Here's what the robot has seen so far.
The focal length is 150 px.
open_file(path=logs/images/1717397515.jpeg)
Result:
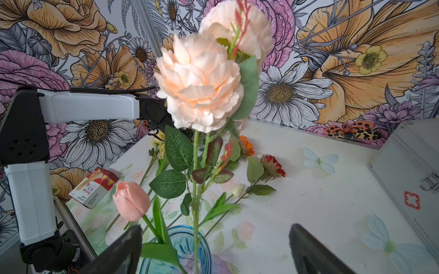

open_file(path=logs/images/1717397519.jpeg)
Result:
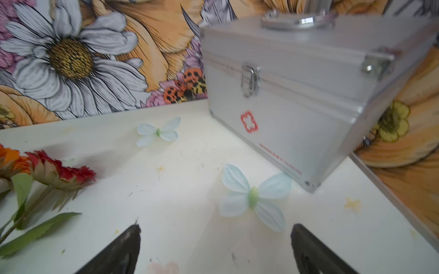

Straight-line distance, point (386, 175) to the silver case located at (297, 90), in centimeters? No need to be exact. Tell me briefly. I get 22cm.
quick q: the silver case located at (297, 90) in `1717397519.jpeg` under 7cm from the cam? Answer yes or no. No.
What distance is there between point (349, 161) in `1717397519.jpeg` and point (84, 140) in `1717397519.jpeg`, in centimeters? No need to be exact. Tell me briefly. Straight line: 53cm.
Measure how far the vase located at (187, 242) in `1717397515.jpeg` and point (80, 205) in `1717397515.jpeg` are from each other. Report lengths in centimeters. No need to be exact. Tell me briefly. Around 57cm.
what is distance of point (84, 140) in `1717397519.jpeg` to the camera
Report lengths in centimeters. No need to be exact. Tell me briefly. 35cm, roughly.
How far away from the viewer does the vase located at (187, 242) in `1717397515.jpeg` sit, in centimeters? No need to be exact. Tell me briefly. The depth is 24cm.
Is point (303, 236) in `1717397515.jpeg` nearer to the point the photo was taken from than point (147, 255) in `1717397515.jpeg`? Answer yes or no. Yes.
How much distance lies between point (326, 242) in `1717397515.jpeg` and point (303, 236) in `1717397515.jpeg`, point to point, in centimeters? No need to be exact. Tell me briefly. It's about 39cm.
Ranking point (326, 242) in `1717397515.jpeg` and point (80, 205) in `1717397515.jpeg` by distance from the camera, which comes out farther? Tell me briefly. Point (80, 205) in `1717397515.jpeg` sits farther back.
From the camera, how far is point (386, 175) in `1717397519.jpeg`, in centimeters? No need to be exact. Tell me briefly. Around 24cm.
